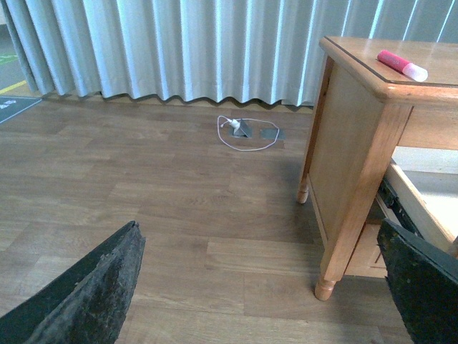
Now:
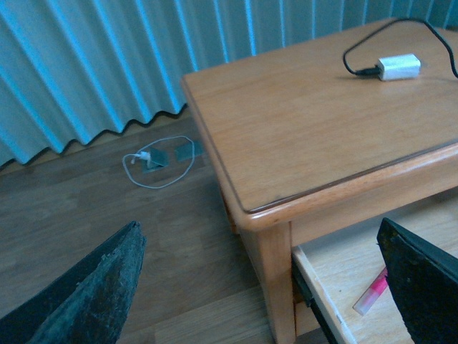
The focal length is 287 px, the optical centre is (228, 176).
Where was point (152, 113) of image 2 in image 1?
[250, 97]
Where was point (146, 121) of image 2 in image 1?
[242, 101]
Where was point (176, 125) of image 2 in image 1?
[266, 114]
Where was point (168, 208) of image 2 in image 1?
[243, 166]
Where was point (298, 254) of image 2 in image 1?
[393, 163]
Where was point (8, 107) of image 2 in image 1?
[145, 49]
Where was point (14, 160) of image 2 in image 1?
[127, 95]
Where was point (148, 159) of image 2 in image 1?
[237, 127]
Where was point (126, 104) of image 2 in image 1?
[232, 81]
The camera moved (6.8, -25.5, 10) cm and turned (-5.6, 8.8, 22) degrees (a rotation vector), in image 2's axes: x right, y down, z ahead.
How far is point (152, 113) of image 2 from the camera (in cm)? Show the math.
Match in image 1: (250, 97)
Lens distortion: small
Without the rotation = (250, 97) rotated by (5.6, -8.8, -22) degrees = (169, 72)
Disparity in y = 72 − 113 = -41 px
Pixels from centre = 72 − 176 = -104 px
Depth = (focal length × move down − pixels from centre × move ahead) / disparity = (287 × (-25.5) − (-104) × 10) / (-41) = (-7318.5 − (-1040)) / (-41) = -6278.5 / (-41) = 153.1 cm
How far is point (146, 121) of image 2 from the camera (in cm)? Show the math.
Match in image 1: (242, 101)
Lens distortion: small
Without the rotation = (242, 101) rotated by (5.6, -8.8, -22) degrees = (163, 78)
Disparity in y = 78 − 121 = -43 px
Pixels from centre = 78 − 176 = -98 px
Depth = (focal length × move down − pixels from centre × move ahead) / disparity = (287 × (-25.5) − (-98) × 10) / (-43) = (-7318.5 − (-980)) / (-43) = -6338.5 / (-43) = 147.4 cm
